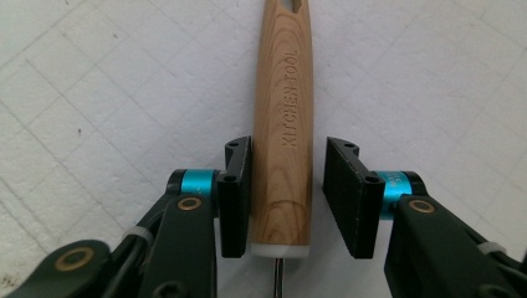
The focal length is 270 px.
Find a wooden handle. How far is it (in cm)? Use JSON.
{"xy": [282, 140], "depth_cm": 9.4}
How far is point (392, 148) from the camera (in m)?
0.114
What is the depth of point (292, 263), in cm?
10.4
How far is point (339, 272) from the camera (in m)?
0.103
